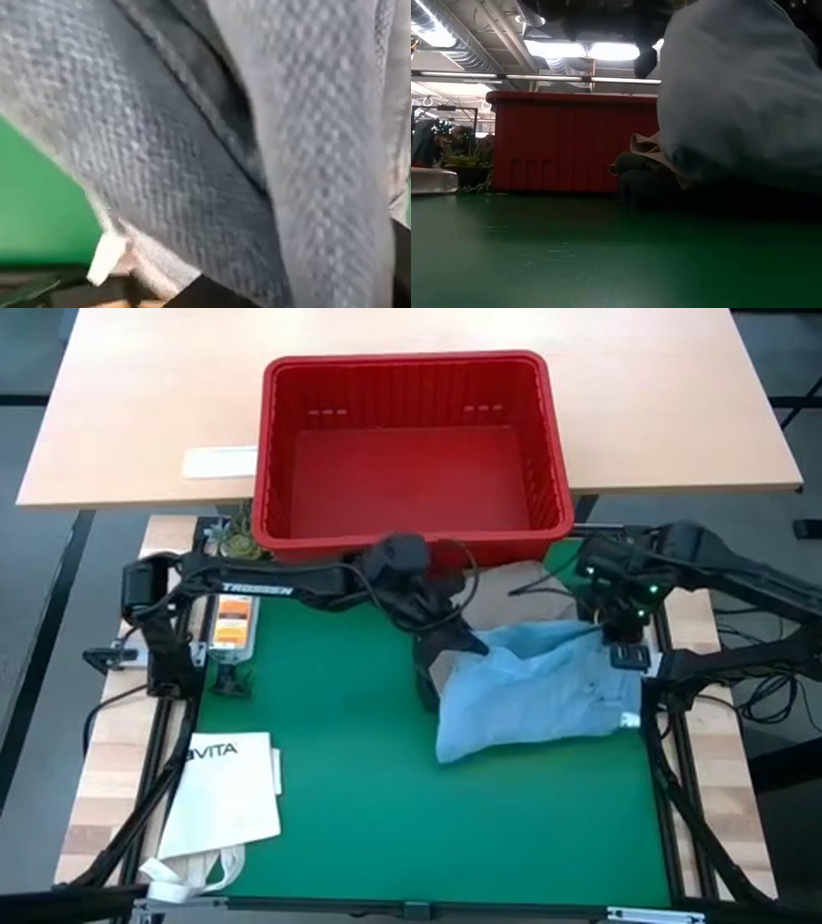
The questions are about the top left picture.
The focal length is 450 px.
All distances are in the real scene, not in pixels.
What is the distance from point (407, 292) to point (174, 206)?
0.124 feet

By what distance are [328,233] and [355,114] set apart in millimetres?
18

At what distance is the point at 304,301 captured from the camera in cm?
6.6

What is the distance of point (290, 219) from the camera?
0.215ft

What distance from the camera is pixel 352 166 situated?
0.208 ft

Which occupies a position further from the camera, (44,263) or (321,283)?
(44,263)

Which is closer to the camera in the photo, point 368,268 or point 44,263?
point 368,268

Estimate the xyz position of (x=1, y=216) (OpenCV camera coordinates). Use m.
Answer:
(-0.151, 0.047, 0.361)

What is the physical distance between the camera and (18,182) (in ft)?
1.147

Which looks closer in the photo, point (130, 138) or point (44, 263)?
point (130, 138)

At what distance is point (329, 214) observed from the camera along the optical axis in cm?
6.4

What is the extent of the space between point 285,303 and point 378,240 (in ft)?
0.056

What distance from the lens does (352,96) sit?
0.061 metres

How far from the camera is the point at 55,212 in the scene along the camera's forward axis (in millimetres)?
349

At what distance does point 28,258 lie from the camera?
36.7 centimetres

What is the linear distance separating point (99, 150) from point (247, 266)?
0.030 meters

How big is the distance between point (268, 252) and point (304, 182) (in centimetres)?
1.5

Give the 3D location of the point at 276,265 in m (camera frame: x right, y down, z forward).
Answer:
(0.011, 0.017, 0.070)

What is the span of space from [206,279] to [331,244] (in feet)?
0.062

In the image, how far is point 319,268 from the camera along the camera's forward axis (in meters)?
0.065

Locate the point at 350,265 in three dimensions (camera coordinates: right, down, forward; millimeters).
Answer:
(21, 16, 64)
